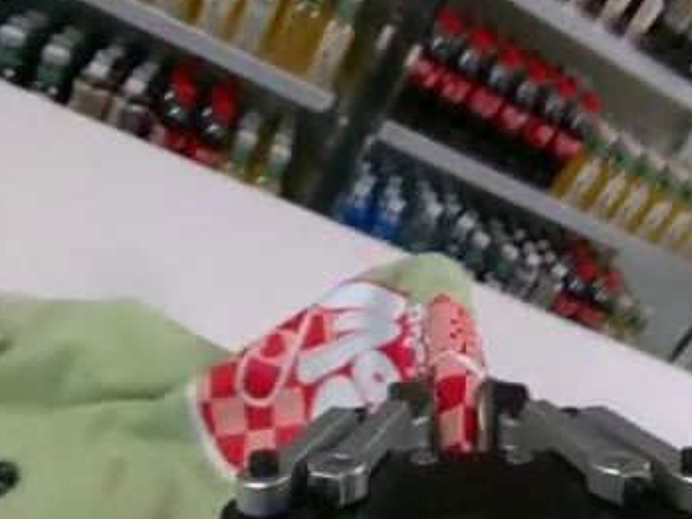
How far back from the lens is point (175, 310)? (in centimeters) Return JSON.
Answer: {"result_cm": 40.6}
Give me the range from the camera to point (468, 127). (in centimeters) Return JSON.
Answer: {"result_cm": 134.3}
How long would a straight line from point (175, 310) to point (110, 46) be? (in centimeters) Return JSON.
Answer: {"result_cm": 110.0}
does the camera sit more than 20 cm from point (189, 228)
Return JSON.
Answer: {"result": true}
